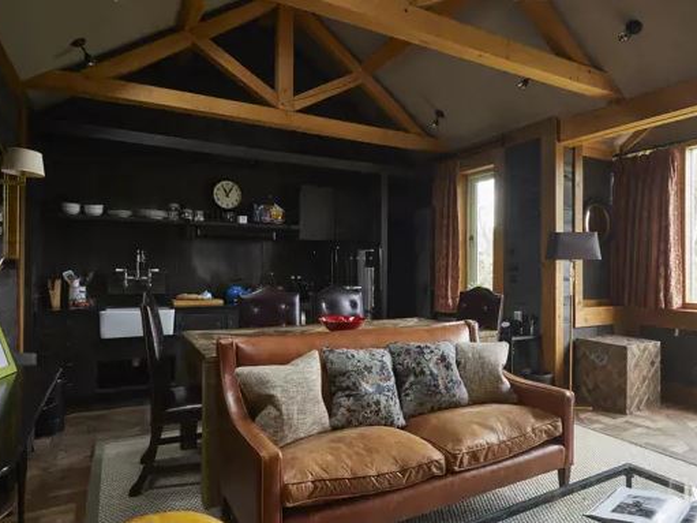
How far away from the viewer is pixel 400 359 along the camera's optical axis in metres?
2.60

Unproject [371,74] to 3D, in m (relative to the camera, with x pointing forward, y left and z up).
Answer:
(5.43, -0.26, 2.08)

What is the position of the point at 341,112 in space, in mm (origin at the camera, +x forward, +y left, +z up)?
(6110, 79, 1856)

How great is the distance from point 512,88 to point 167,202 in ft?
12.0

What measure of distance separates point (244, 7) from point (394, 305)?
12.6 feet

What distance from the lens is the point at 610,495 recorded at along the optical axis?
175cm

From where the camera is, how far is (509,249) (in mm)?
4893

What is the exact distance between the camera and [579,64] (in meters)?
3.73

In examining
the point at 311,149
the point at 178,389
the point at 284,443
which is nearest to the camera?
the point at 284,443

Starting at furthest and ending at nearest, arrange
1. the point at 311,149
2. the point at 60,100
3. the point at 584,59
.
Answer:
the point at 311,149 > the point at 60,100 > the point at 584,59

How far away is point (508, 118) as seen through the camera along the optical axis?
4767 millimetres

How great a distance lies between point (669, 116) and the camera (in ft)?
11.9

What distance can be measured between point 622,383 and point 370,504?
3042 mm

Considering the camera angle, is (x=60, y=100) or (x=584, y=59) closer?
(x=584, y=59)

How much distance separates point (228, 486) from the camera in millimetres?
2167

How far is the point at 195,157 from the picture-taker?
5228 millimetres

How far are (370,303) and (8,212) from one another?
3.54 metres

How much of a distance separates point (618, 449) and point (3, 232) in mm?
4323

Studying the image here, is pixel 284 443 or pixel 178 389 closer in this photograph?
pixel 284 443

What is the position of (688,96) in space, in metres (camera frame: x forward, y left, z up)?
(3.44, -2.48, 1.20)

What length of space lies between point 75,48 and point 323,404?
3.20m

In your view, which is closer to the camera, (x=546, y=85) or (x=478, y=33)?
(x=478, y=33)

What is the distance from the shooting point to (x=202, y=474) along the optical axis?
2.44 metres
